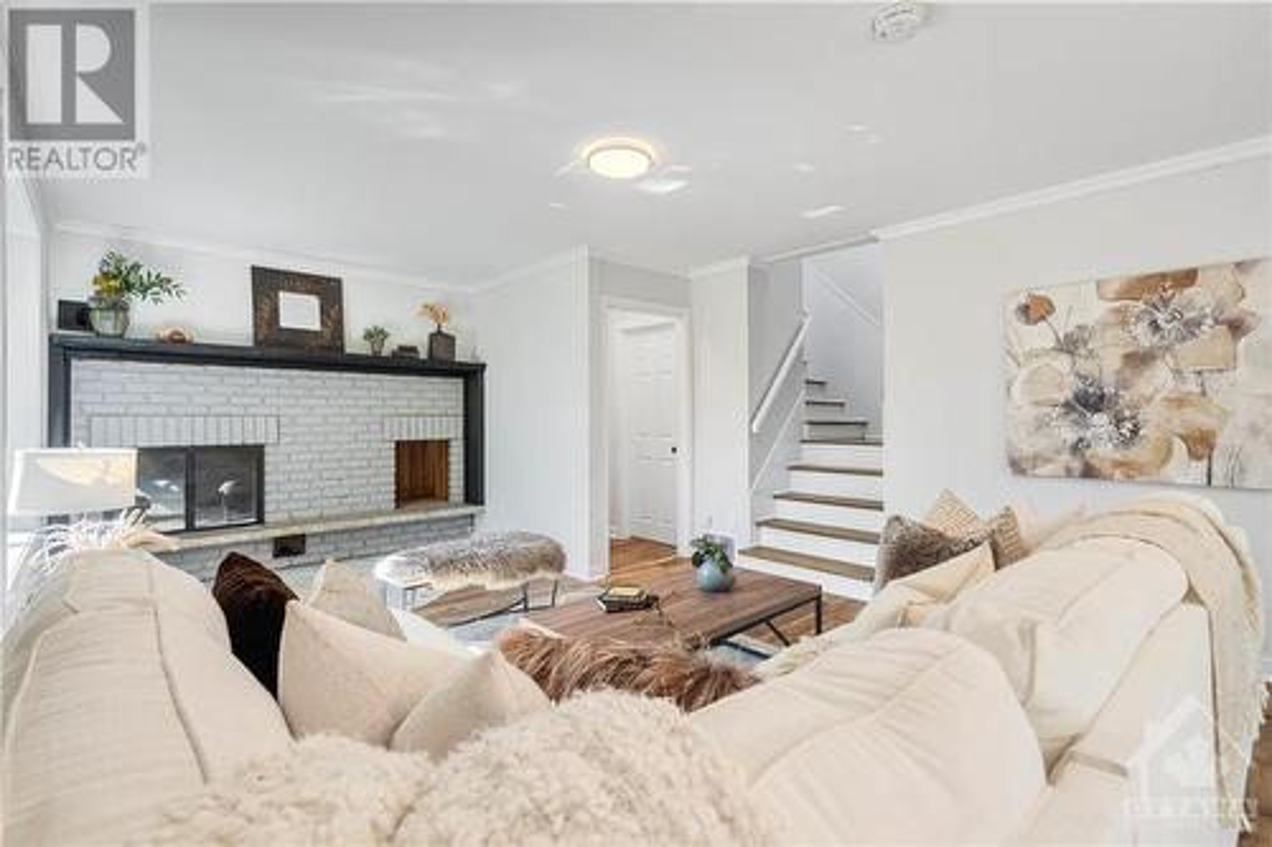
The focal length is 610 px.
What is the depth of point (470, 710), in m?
0.744
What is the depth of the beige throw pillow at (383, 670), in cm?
87.2
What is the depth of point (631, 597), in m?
2.487
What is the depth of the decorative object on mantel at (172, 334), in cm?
396.1
